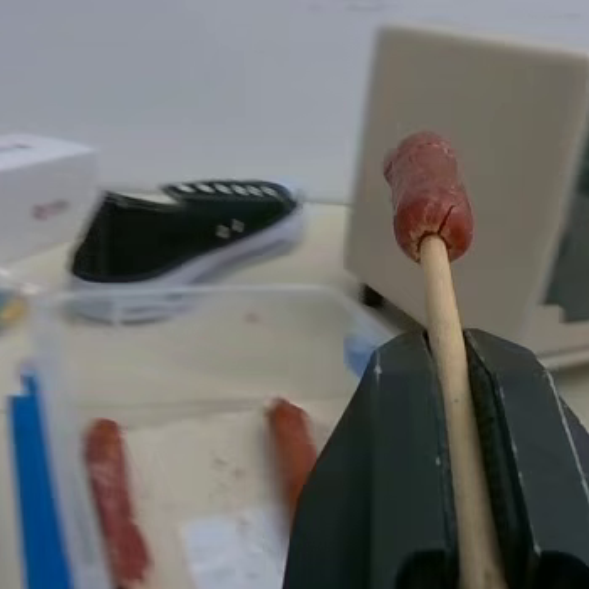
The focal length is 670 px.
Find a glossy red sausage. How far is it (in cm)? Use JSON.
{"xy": [428, 191], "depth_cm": 12.6}
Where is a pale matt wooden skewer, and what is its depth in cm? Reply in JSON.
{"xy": [453, 396], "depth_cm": 7.9}
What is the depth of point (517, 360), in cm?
8.1
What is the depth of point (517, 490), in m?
0.064
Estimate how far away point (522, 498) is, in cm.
6.2
